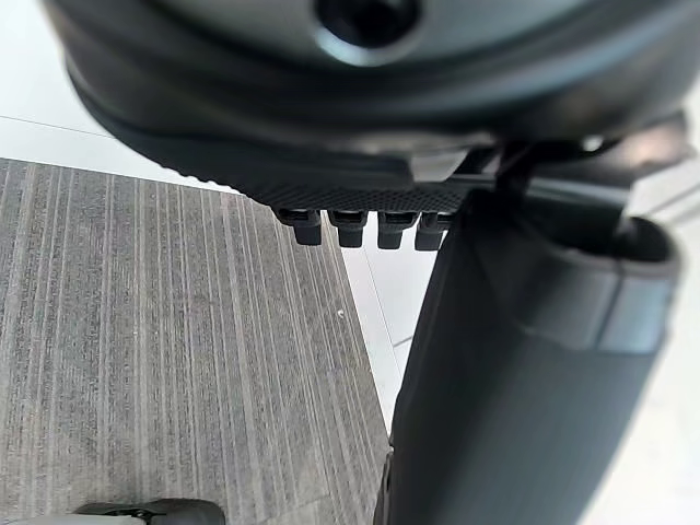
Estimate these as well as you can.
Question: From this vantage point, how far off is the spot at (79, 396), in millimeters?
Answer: Maybe 474 millimeters.

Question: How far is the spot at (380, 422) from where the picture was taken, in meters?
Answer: Approximately 0.702 meters.

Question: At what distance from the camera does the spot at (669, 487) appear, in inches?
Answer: 12.3 inches, roughly.

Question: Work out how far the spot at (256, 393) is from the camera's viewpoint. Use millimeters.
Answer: Its depth is about 602 millimeters.

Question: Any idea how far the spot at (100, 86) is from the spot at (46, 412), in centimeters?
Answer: ~60.6 centimeters

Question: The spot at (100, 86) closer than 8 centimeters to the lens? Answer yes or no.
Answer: yes

